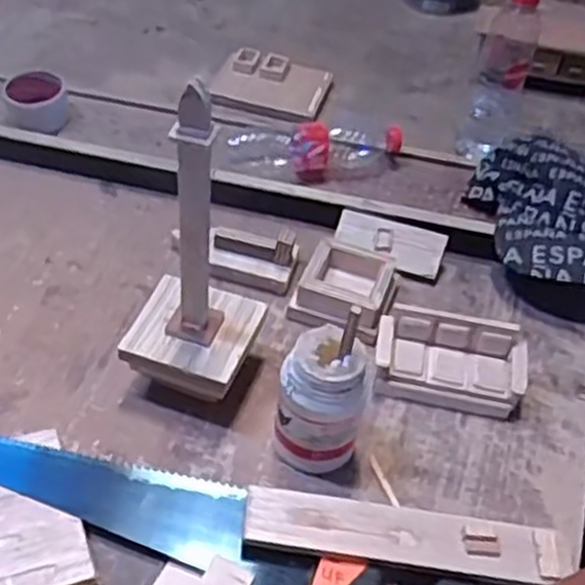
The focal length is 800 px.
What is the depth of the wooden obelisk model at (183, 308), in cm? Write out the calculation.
Edge pixels: (201, 83), (134, 371)
Real size: about 26.6 cm
Size in the image = sqrt((201 - 134)^2 + (371 - 83)^2) = 296 px
Depth = focal length * real size / size in the image = 800 * 26.6 / 296 = 71.9 cm
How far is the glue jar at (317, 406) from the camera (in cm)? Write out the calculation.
Edge pixels: (348, 316), (330, 475)
Real size: about 14.7 cm
Size in the image = sqrt((348 - 330)^2 + (475 - 316)^2) = 160 px
Depth = focal length * real size / size in the image = 800 * 14.7 / 160 = 73.5 cm
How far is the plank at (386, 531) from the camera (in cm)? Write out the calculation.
Edge pixels: (245, 512), (564, 563)
Real size: about 28.1 cm
Size in the image = sqrt((564 - 245)^2 + (563 - 512)^2) = 323 px
Depth = focal length * real size / size in the image = 800 * 28.1 / 323 = 69.6 cm
